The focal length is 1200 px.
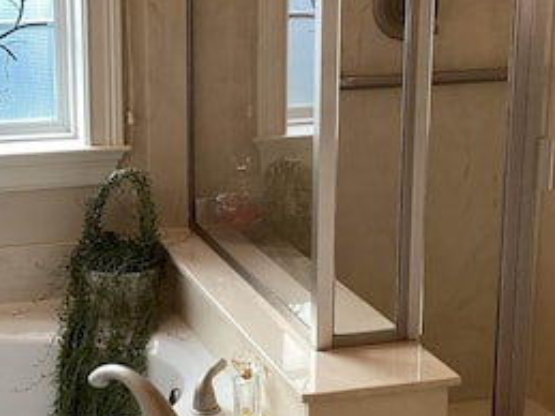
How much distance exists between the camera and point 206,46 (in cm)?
294

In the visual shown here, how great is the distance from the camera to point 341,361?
228 centimetres

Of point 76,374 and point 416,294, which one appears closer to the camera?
point 416,294

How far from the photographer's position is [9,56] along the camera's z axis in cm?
300

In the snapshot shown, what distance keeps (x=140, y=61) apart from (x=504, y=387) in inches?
46.4

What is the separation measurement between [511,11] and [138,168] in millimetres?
1059

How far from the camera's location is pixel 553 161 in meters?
2.62

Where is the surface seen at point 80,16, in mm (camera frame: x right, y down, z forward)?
(-491, -477, 2951)

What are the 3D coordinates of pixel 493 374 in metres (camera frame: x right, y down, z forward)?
(0.46, 0.36, 2.62)

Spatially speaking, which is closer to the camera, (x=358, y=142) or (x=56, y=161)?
(x=358, y=142)

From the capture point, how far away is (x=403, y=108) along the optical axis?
2.27 metres

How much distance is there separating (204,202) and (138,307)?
359 mm

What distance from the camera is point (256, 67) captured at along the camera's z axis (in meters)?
2.68

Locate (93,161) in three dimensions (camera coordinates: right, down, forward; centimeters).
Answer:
(-46, -12, 300)

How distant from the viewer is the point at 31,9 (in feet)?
9.79

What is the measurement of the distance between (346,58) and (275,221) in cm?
49

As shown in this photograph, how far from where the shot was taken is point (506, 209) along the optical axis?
2546 mm

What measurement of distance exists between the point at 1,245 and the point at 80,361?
0.42 meters

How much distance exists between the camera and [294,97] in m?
2.43

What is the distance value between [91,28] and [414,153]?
101 cm

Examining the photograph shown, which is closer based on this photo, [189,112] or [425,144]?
[425,144]
